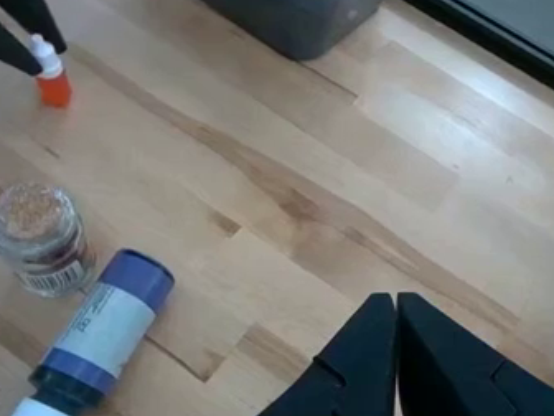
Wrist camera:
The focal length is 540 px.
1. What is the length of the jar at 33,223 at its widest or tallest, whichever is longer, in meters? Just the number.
0.063
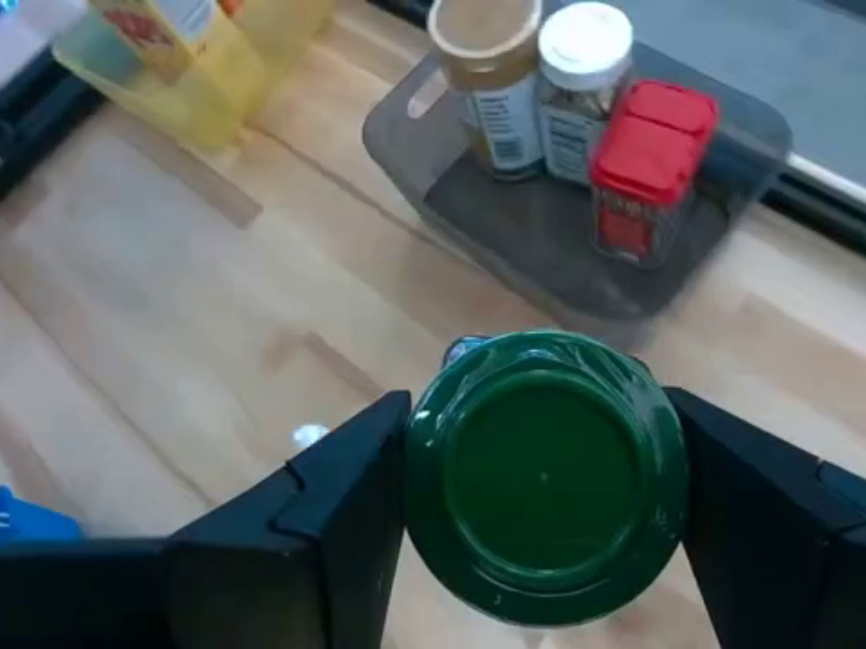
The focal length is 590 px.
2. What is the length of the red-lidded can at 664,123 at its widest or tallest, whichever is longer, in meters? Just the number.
0.095
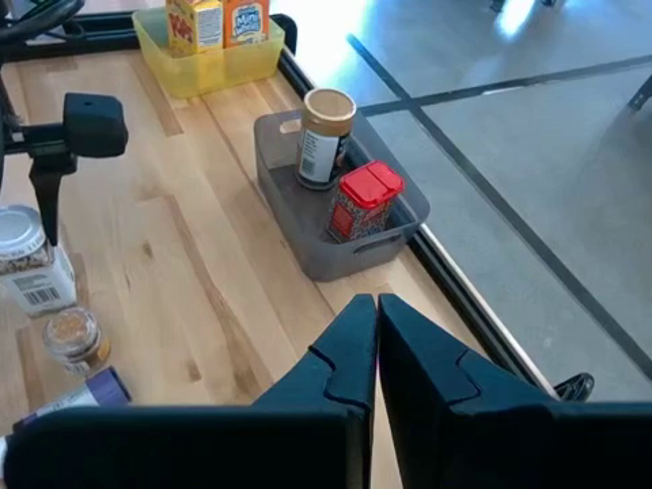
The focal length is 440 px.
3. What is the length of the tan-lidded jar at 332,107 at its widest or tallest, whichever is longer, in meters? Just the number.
0.117
